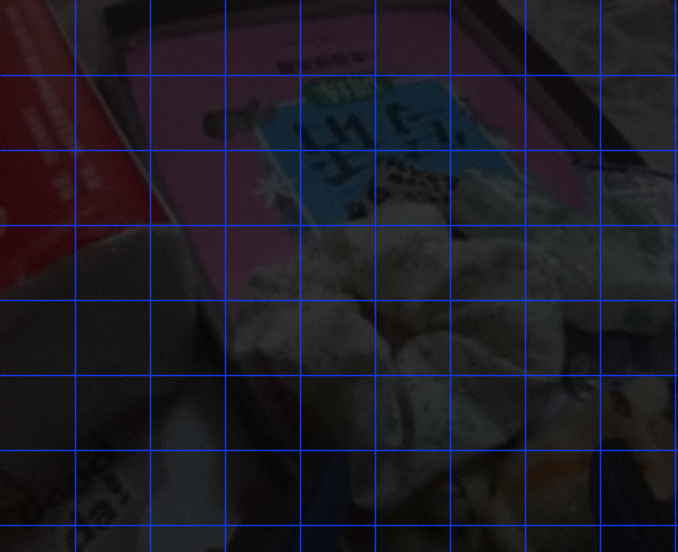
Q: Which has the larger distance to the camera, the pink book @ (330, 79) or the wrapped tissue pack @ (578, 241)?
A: That's the pink book.
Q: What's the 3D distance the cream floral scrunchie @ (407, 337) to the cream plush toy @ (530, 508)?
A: Roughly 6.0 centimetres.
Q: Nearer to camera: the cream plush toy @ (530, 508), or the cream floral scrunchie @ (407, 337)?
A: Should be the cream plush toy.
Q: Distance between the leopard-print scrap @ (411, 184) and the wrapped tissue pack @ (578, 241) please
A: That's roughly 8.3 centimetres.
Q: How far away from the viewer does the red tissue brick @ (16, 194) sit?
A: The red tissue brick @ (16, 194) sits about 12.4 centimetres away.
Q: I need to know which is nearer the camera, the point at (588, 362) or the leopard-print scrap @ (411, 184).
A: Going with the point at (588, 362).
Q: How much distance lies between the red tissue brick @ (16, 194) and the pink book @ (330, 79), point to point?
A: About 19.7 centimetres apart.
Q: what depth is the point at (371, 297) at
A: 17.3 centimetres or so.
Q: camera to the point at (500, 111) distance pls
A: It's about 30.8 centimetres away.
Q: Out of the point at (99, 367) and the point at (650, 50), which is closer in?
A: Closer: the point at (99, 367)
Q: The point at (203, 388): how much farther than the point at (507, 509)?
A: Approximately 4.9 centimetres.
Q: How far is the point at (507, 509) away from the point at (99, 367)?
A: Straight line: 11.9 centimetres.
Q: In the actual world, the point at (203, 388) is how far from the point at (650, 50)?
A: Around 41.2 centimetres, point to point.
